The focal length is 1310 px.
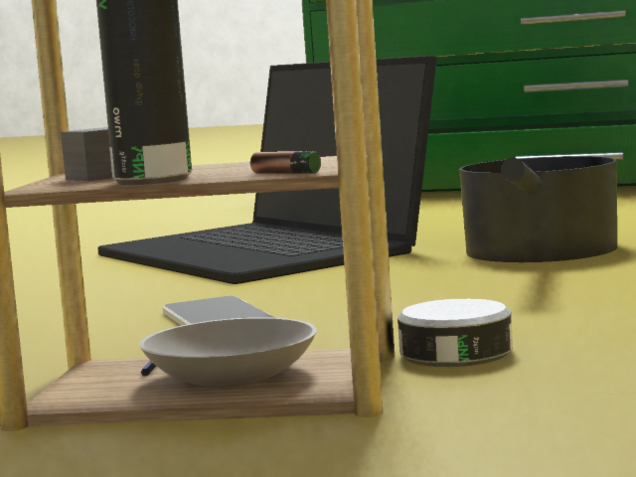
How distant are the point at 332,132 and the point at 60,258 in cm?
68.2

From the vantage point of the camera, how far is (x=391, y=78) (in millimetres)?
1546

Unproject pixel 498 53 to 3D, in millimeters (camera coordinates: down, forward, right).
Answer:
(-287, 2034, 279)

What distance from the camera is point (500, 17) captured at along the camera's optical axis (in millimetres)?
2012

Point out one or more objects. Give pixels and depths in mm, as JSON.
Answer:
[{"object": "pot", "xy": [541, 209], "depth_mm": 1363}, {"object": "cube", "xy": [86, 154], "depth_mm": 913}]

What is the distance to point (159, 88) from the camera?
2.788ft

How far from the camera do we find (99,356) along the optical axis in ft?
3.526

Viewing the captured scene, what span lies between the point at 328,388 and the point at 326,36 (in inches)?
51.27

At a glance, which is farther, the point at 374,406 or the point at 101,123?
the point at 101,123

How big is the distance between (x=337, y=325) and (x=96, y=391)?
268 millimetres

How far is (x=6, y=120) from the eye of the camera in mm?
5009

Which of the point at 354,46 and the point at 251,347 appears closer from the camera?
the point at 354,46

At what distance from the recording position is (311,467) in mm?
746

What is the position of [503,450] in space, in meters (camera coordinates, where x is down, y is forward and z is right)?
(0.121, 0.752, 0.106)

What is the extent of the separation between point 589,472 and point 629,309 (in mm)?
426

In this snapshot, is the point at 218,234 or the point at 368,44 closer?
the point at 368,44

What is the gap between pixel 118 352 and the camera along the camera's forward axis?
108.5 cm

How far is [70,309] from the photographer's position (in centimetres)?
101.2
